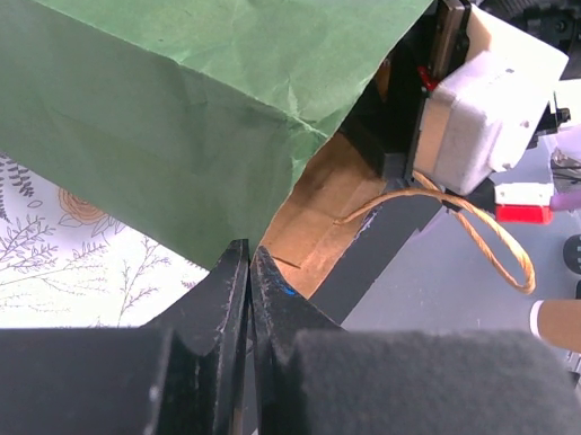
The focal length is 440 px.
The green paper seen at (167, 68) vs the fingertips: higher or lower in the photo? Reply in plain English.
The green paper seen at (167, 68) is higher in the photo.
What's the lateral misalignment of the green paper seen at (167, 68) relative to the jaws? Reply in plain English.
2.5 centimeters to the left to line up with the green paper.
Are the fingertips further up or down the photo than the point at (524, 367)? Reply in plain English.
The fingertips are further up in the photo.
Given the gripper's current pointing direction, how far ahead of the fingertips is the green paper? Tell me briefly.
Around 3.4 centimeters forward.
